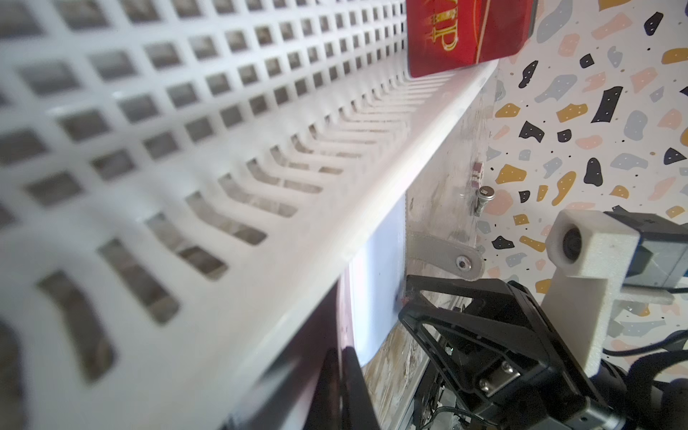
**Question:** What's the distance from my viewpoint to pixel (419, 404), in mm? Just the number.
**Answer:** 295

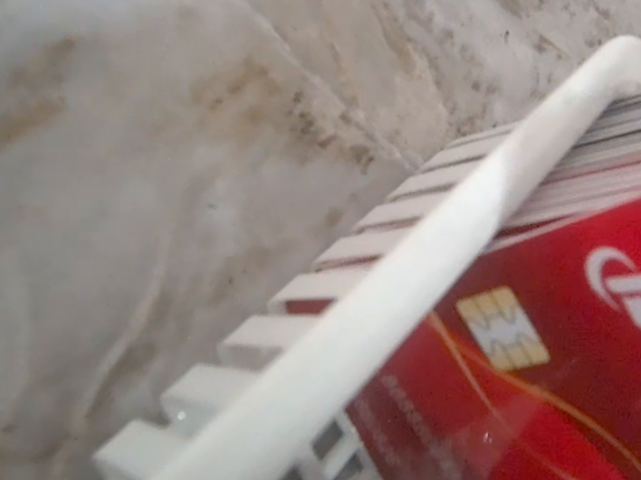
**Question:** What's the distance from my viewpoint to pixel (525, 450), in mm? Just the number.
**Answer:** 83

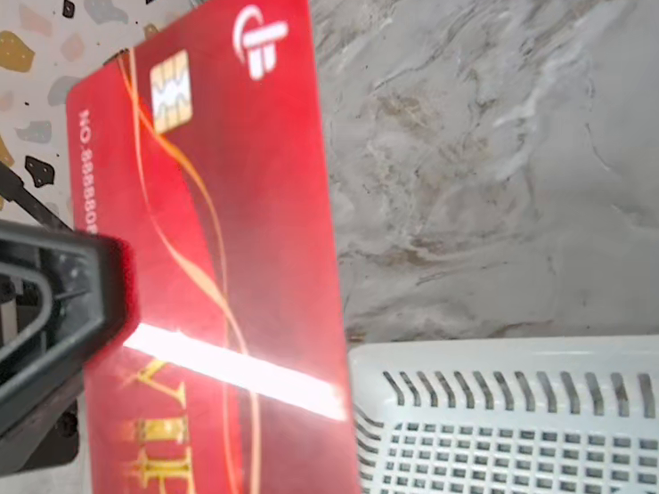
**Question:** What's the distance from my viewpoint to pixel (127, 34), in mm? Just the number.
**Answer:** 770

